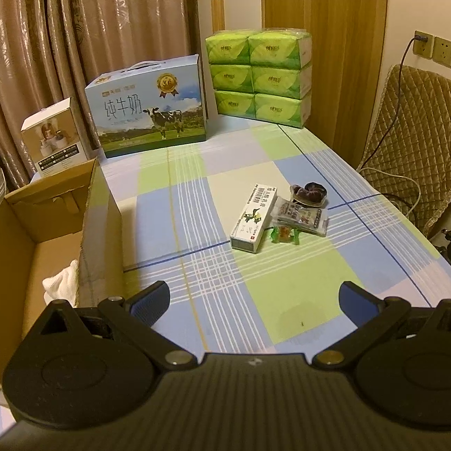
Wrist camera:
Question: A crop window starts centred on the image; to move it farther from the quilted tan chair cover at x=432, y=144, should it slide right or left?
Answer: left

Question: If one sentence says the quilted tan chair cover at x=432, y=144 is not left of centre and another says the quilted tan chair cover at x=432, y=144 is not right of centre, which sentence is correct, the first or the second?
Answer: the first

